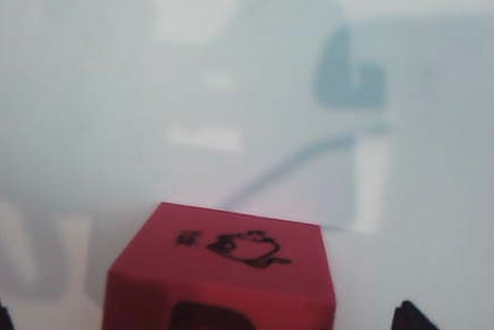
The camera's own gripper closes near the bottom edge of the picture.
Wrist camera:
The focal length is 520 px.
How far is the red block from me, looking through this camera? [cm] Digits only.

10.7

